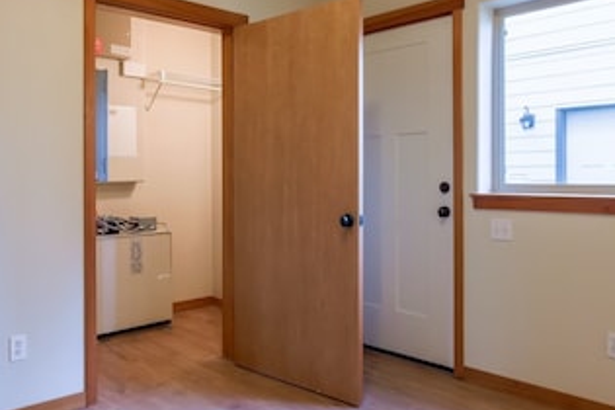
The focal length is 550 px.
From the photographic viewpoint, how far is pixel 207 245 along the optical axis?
4975mm

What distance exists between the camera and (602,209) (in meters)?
2.76

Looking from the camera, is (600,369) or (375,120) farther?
(375,120)

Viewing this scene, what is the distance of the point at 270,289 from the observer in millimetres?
3277

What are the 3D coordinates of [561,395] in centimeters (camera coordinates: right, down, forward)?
(126, 94, 294)

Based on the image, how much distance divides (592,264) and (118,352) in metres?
2.86

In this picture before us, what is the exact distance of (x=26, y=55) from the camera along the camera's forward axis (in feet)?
8.15

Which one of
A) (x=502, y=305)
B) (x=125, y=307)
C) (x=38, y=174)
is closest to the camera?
(x=38, y=174)

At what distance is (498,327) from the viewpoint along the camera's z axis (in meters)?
3.15

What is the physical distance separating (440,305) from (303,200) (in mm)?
1077

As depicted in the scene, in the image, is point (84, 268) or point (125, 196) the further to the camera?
point (125, 196)

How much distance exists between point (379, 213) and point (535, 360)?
3.99 ft

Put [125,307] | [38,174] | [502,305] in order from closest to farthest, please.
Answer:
[38,174] → [502,305] → [125,307]

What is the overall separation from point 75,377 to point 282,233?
1319 mm

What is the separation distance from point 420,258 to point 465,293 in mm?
346

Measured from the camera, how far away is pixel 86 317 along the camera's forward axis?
9.14ft

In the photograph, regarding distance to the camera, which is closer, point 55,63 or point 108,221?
point 55,63

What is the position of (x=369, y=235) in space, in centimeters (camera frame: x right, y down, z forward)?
(40, 19, 372)

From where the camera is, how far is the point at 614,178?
2.86m

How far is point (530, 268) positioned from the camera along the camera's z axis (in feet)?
9.88

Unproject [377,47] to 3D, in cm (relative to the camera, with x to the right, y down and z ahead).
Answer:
(45, -104, 359)

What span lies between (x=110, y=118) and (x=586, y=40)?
328cm

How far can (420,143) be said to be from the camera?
3.42 meters
